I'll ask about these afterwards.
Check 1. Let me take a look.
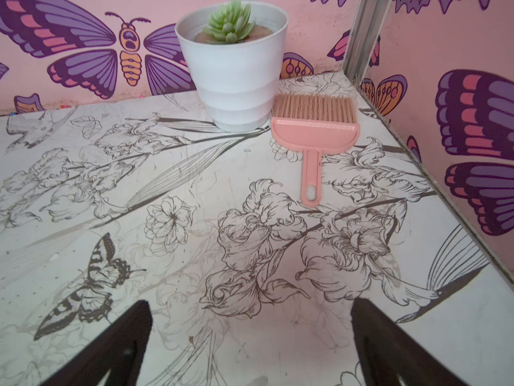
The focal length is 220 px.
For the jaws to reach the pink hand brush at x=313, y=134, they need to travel 3.2 in right, 0.7 in up and 9.2 in forward.
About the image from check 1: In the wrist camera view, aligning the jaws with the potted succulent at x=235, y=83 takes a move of 0.8 in left and 3.1 in up.
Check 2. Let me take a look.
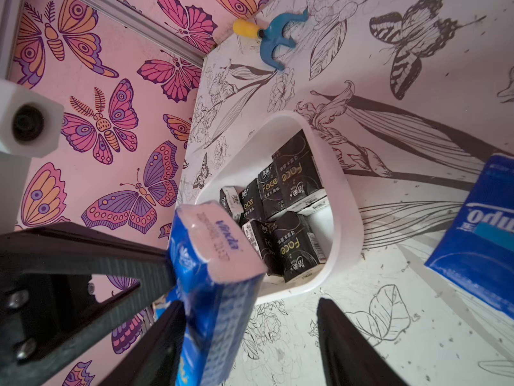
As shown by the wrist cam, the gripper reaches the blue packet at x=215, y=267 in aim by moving up.
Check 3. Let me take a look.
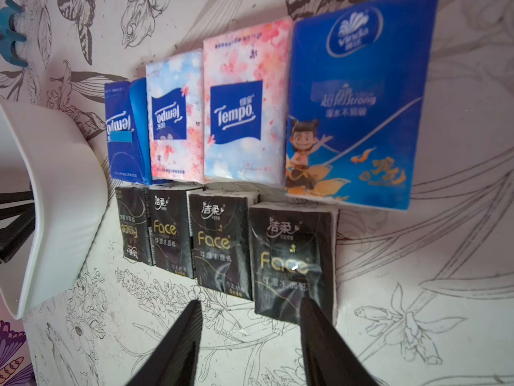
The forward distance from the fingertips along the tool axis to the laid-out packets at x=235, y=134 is 2.2 in.
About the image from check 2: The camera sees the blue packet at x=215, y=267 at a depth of 3.0 in.
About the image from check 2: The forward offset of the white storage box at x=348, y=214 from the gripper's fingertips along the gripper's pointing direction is 3.3 in.
